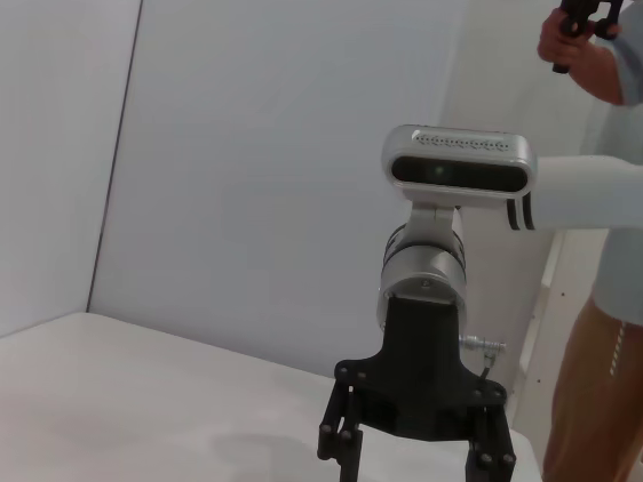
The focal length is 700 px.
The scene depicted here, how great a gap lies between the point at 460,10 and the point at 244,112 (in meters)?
0.287

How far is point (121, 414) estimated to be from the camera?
2.093 ft

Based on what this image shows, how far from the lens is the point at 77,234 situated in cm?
85.4

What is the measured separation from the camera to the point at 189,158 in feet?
2.913

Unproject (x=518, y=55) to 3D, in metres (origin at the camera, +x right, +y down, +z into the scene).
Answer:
(0.508, -0.479, 1.826)

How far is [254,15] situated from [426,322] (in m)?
0.575

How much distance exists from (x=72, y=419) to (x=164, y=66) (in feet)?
1.533

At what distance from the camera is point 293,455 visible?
635mm

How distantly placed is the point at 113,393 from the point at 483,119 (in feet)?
4.594

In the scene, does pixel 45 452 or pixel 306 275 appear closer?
pixel 45 452

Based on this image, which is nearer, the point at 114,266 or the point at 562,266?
the point at 114,266

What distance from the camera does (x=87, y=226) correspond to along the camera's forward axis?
87.6 cm

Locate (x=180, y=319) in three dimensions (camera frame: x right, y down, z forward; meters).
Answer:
(-0.184, 0.102, 0.906)

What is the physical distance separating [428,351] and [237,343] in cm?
52.0

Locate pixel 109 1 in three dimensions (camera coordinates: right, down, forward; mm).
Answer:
(-242, -274, 805)

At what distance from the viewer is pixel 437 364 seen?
410mm

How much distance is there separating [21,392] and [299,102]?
0.458 meters

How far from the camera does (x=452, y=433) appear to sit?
421 millimetres

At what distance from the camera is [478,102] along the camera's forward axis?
72.48 inches

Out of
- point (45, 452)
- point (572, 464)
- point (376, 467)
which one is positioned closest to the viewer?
point (45, 452)

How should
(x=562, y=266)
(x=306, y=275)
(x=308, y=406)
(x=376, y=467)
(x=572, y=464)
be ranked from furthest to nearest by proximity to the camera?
(x=562, y=266)
(x=572, y=464)
(x=306, y=275)
(x=308, y=406)
(x=376, y=467)

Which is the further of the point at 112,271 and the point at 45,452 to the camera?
the point at 112,271

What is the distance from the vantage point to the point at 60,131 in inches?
30.15
